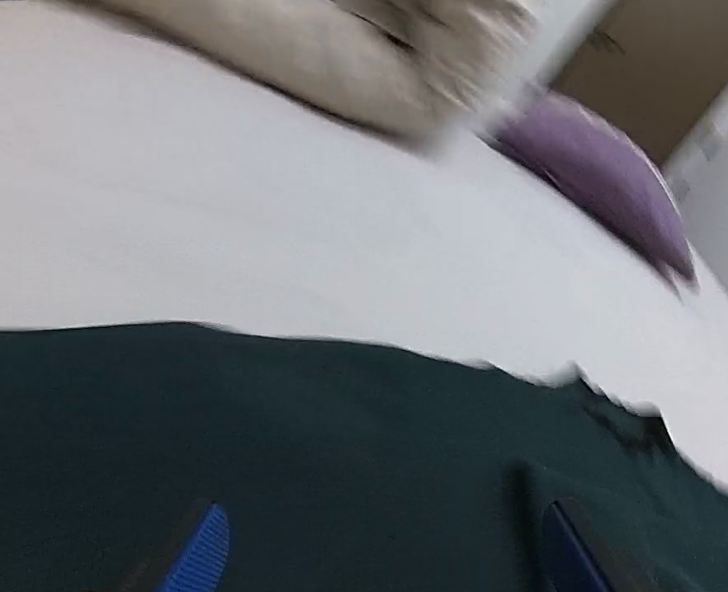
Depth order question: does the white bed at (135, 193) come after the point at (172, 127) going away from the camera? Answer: no
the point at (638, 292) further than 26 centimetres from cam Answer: yes
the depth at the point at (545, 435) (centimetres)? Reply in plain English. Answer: The distance between the lens and the point at (545, 435) is 28.3 centimetres.
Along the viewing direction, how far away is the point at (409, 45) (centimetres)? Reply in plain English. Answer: Looking through the camera, the point at (409, 45) is about 50.7 centimetres away.
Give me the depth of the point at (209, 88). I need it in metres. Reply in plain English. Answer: The camera is separated from the point at (209, 88) by 0.440 metres.
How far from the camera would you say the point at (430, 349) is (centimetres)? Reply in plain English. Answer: The estimated depth of the point at (430, 349) from the camera is 30.3 centimetres.
